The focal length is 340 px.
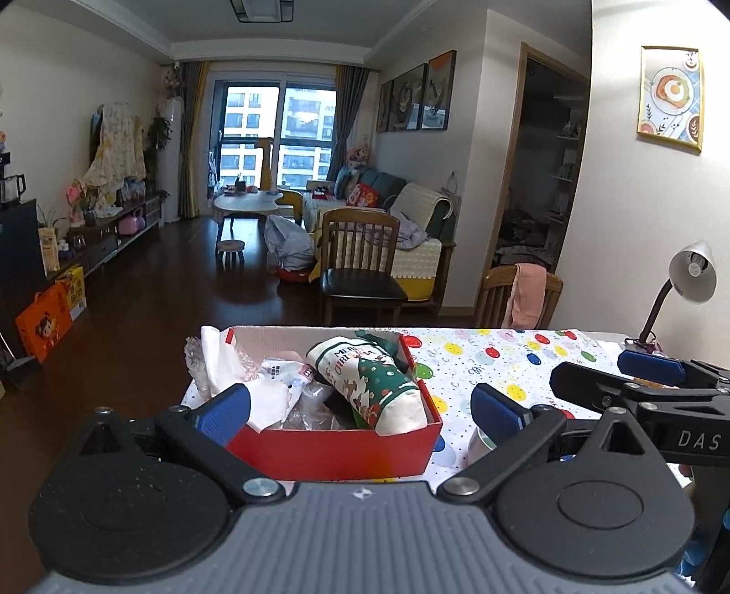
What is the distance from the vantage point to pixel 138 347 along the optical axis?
169.1 centimetres

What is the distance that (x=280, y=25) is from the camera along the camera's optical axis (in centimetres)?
280.8

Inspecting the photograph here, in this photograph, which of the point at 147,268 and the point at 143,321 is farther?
the point at 147,268

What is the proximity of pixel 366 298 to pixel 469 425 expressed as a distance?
120.0 centimetres

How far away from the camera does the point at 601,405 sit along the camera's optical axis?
11.8cm

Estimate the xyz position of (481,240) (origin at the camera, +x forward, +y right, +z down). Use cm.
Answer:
(234.4, 86.0, -47.0)

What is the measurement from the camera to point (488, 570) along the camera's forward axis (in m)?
0.036

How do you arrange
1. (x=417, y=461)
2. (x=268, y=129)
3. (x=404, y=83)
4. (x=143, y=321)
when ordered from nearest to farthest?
(x=417, y=461), (x=143, y=321), (x=404, y=83), (x=268, y=129)

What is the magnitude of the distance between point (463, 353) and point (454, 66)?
2.428 meters

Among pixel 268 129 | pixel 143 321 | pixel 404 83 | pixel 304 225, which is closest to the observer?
pixel 143 321

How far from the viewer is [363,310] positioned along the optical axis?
2291 millimetres

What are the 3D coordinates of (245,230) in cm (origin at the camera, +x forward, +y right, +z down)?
(385.4, -138.0, -88.8)

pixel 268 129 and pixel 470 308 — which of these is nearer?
pixel 470 308

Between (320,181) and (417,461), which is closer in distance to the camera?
(417,461)

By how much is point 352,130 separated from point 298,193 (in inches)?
48.46

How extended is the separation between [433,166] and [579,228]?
1654 millimetres

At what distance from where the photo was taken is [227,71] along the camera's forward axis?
3733mm

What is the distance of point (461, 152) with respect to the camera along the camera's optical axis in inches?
85.07

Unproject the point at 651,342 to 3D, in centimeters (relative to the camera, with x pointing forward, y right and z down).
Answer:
(71.3, 82.4, 10.3)

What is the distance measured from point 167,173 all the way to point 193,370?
4538 millimetres

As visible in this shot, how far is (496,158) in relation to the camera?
2.082 metres

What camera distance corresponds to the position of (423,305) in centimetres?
242.8

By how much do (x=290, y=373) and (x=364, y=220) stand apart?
1595mm
